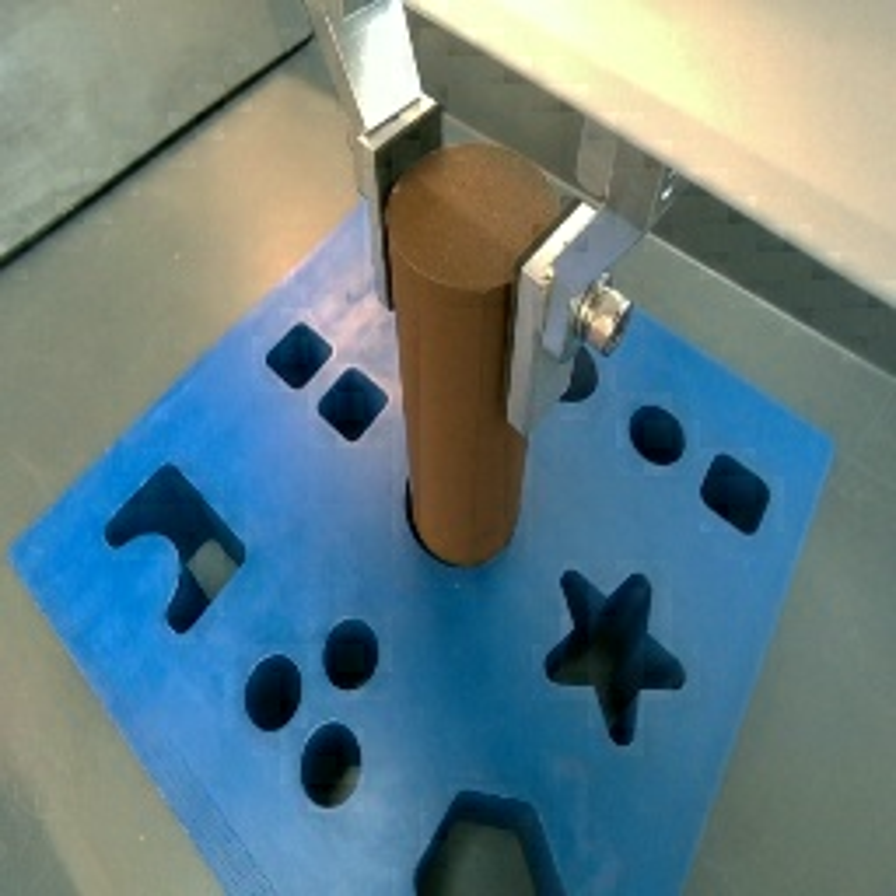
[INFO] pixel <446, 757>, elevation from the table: 0.050 metres
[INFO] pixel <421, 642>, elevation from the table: 0.050 metres
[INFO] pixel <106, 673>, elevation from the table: 0.050 metres
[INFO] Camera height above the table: 0.227 metres
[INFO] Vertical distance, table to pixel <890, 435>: 0.000 metres
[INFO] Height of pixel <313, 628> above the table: 0.050 metres
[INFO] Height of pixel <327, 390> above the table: 0.049 metres
